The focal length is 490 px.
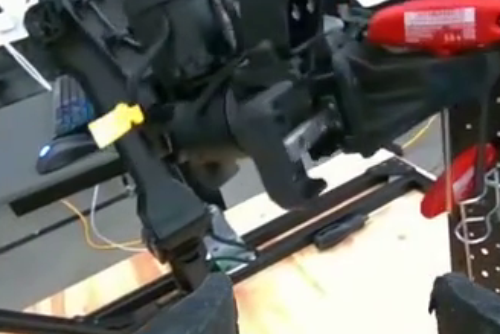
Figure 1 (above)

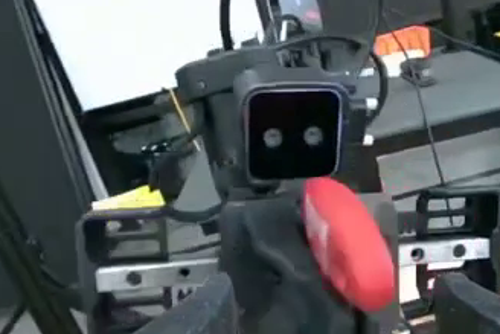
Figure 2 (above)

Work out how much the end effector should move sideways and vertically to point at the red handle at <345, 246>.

right: 0.3 centimetres / up: 0.2 centimetres

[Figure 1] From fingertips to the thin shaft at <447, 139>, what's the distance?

around 30.2 centimetres

